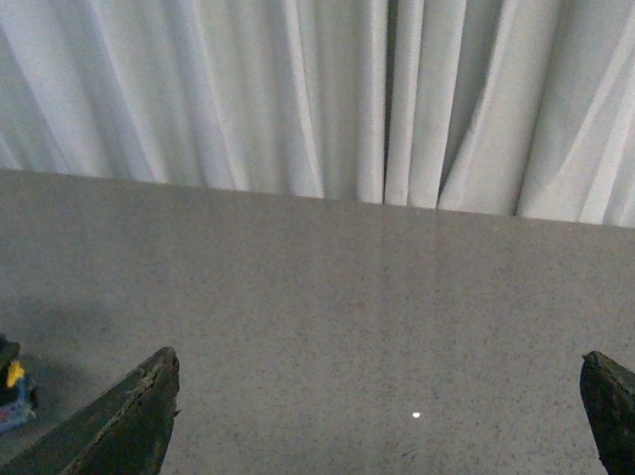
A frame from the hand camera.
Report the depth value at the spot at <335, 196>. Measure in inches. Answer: 28.3 in
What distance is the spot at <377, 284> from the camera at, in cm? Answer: 52.3 cm
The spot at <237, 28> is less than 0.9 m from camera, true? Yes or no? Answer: yes
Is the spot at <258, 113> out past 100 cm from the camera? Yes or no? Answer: no
